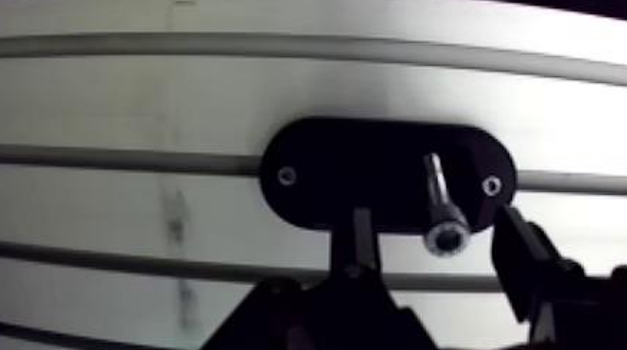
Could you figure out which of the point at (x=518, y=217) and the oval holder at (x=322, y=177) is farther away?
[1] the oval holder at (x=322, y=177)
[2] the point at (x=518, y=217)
1
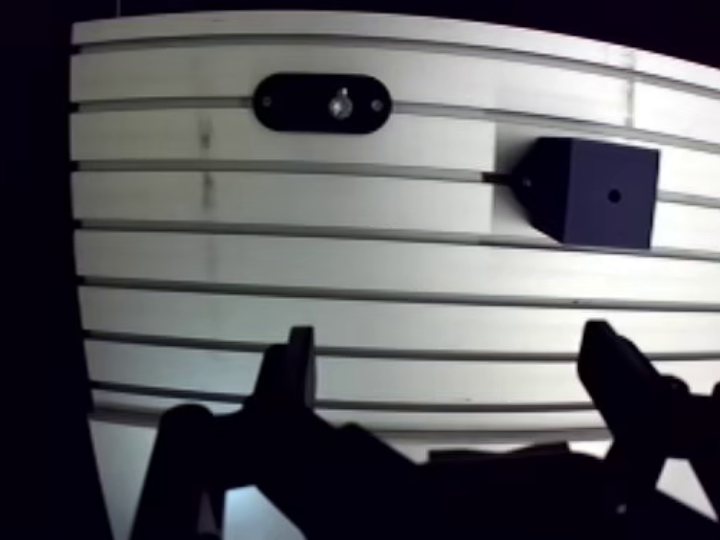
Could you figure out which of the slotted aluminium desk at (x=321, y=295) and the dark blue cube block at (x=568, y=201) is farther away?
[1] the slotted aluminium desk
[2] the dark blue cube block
1
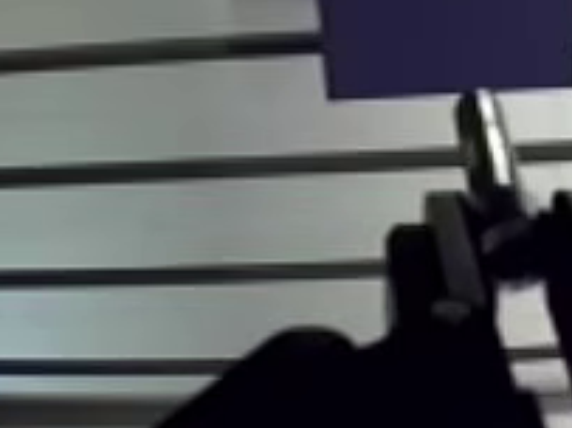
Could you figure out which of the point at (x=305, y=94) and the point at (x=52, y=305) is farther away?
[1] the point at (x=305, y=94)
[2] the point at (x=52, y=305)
2
